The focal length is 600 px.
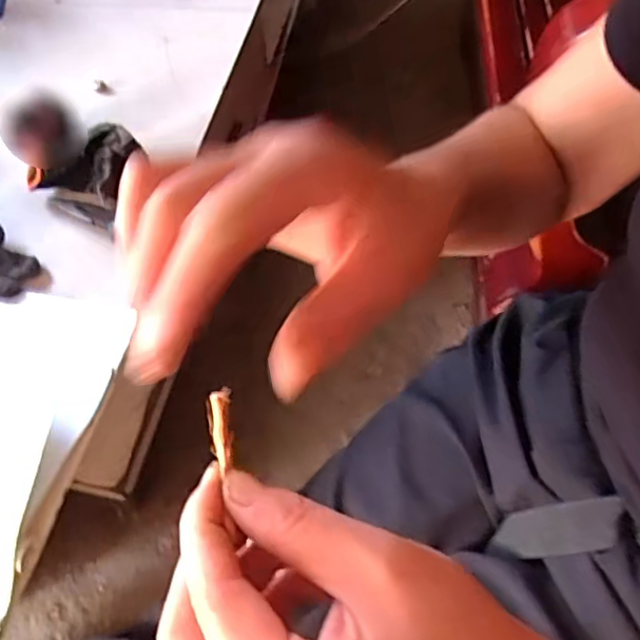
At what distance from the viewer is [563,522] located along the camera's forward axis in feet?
1.52

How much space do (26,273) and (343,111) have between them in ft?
7.00

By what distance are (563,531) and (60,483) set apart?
1.215 ft

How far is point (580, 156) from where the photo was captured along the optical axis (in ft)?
1.19

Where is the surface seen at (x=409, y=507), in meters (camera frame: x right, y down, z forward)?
(0.067, 0.142, 0.516)

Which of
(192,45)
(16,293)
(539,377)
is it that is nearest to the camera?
(539,377)

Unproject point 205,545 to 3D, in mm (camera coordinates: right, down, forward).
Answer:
(-39, 71, 207)

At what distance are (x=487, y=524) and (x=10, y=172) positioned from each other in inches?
23.15

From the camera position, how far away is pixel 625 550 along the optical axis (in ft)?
1.39

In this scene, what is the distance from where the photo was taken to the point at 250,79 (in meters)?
1.39

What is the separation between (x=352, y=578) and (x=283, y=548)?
0.02 m

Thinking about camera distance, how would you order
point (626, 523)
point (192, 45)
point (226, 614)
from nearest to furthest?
1. point (226, 614)
2. point (626, 523)
3. point (192, 45)

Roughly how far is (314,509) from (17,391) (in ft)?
1.38

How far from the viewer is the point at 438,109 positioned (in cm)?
258.4

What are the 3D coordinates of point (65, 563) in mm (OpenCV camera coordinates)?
(-353, 324, 857)

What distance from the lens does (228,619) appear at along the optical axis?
19.5cm

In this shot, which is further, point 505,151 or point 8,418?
point 8,418

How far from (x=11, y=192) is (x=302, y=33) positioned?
135.5 cm

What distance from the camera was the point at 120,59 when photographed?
72.2 centimetres

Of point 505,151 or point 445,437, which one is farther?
point 445,437

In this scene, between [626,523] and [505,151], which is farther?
[626,523]

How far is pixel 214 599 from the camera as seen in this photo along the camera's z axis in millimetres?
198

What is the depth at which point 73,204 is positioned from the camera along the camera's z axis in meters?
0.59
